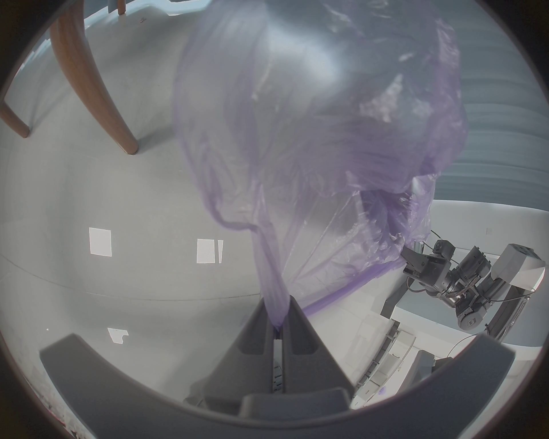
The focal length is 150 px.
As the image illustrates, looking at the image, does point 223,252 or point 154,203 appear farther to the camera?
point 223,252

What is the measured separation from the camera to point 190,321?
256 millimetres

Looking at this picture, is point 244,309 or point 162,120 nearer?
point 162,120

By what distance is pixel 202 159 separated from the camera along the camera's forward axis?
23.3 centimetres

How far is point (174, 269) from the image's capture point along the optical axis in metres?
0.239

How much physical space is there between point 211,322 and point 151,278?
16.3cm

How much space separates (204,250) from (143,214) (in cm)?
13.1

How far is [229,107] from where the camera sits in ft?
0.749

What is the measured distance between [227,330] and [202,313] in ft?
0.275

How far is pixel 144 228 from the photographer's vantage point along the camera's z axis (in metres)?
0.209

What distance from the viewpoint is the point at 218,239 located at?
0.277 m

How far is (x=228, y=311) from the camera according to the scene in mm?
296

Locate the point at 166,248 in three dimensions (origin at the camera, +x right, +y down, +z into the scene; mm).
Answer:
(-196, 52, 231)

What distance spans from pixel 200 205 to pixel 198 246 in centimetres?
7.7

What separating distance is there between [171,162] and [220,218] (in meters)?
0.138

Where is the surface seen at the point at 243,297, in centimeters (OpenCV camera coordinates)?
(-7.0, 17.8, 31.2)

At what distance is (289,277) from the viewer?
0.354 metres

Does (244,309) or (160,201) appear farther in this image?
(244,309)

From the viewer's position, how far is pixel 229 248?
0.288 m

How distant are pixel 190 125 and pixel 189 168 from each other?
8.0 centimetres

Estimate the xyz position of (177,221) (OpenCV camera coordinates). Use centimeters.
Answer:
(-17.4, 0.3, 23.7)
